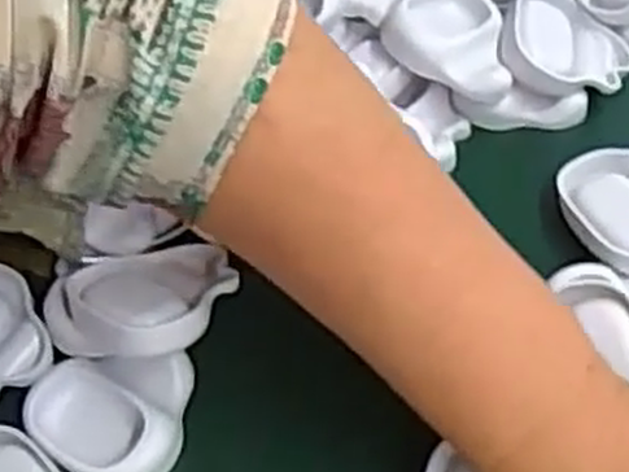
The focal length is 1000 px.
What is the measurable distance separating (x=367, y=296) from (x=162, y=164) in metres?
0.077

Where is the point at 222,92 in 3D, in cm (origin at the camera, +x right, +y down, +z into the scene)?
(-2.8, -4.4, 30.7)

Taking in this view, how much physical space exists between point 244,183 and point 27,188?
11.5 cm

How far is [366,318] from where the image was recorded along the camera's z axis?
1.053 feet

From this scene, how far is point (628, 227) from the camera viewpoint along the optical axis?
1.313ft

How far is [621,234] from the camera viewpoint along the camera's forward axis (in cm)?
39.9

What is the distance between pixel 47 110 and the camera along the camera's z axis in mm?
308

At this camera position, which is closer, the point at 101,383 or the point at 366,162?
the point at 366,162

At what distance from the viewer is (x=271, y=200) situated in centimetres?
31.6

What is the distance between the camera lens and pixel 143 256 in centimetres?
41.2

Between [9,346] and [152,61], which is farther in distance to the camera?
[9,346]

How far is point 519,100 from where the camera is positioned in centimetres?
45.6

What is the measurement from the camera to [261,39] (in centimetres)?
30.9

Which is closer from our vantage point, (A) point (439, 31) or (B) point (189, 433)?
(B) point (189, 433)

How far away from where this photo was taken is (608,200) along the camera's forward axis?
416 millimetres

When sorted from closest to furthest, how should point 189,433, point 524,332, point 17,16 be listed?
point 17,16 → point 524,332 → point 189,433

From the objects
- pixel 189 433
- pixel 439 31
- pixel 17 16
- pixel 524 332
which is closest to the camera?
pixel 17 16

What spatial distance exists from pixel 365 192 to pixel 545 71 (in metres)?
0.170

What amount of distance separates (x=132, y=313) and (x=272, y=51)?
11.8cm

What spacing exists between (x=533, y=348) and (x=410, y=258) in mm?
50

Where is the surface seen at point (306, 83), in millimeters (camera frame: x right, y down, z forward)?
(-2, -48, 315)

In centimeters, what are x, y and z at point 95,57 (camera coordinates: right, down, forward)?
(-6.6, -5.4, 30.4)

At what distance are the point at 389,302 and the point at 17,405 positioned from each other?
0.555 feet
